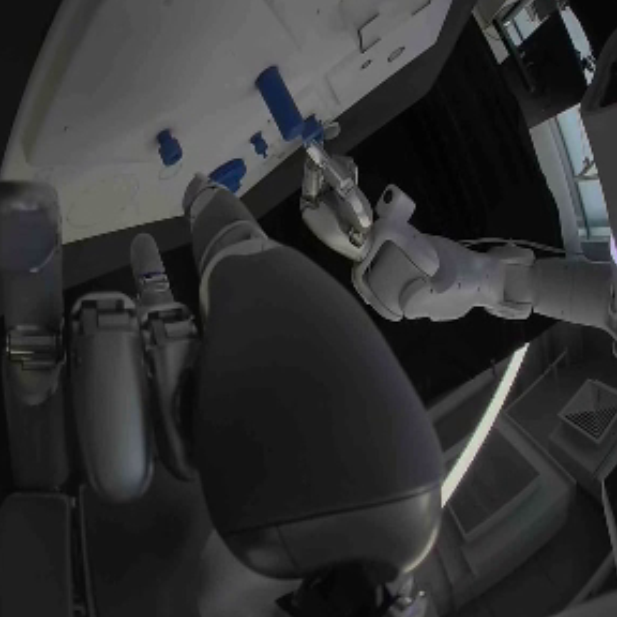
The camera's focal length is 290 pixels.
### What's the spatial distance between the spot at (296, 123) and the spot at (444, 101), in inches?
Straight line: 62.5 inches.

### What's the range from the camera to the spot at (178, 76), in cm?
I'd estimate 10.5 centimetres.

